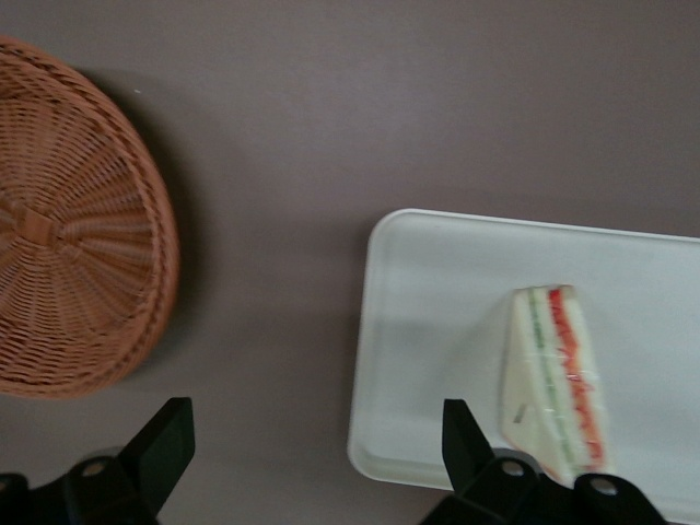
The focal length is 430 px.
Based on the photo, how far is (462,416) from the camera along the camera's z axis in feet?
0.42

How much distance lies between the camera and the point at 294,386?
408 millimetres

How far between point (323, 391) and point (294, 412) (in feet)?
0.13

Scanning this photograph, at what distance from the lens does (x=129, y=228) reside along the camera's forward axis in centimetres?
36.7

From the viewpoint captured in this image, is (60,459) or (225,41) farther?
(60,459)

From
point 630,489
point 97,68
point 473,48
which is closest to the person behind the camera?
point 630,489

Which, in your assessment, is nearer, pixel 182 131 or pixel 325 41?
pixel 325 41

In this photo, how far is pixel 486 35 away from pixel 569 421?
0.945 feet

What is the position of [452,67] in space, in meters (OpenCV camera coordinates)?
(0.076, -0.154, 0.324)

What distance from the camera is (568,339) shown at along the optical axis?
0.33m

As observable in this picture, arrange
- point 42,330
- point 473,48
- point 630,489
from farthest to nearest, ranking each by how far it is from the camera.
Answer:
1. point 42,330
2. point 473,48
3. point 630,489

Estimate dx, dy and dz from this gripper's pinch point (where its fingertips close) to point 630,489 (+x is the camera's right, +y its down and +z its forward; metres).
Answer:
(0.074, -0.003, -0.069)

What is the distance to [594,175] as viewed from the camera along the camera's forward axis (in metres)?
0.33

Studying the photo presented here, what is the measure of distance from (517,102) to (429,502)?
1.251 ft

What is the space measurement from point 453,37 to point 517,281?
20.1 centimetres

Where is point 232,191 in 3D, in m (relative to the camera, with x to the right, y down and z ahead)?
(-0.104, -0.066, 0.365)

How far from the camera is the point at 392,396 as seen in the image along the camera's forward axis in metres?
0.40

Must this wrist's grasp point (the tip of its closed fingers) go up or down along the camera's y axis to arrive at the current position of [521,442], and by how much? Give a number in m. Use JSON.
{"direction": "down", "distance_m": 0.092}

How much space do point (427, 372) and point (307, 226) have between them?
0.17 m

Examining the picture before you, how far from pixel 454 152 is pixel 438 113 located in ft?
0.11

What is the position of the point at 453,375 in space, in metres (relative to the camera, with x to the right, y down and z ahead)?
(0.092, 0.098, 0.387)

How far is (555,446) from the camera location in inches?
11.44

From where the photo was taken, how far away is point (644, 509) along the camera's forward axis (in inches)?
3.49

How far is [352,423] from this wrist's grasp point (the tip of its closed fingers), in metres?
0.26

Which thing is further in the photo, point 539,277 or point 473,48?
point 539,277

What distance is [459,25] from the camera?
31.7 cm

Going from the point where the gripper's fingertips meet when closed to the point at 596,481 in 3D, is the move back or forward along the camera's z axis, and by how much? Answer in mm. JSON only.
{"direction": "back", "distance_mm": 67}
